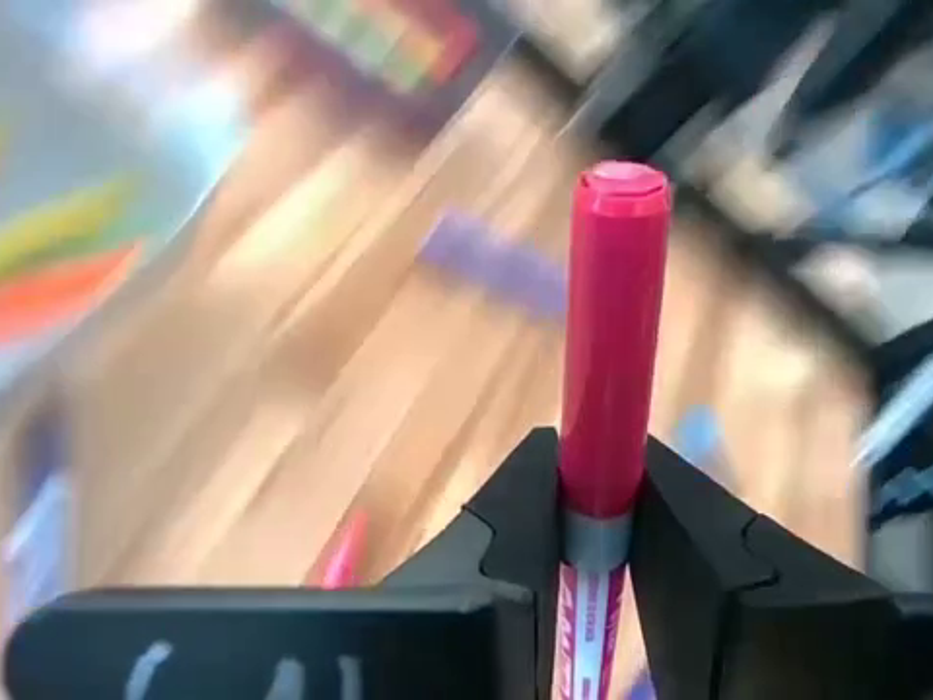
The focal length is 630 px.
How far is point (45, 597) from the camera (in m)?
0.25
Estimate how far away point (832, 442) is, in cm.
60.9
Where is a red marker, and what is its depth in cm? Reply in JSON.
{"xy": [611, 333], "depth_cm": 7.4}
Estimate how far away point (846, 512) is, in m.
0.58
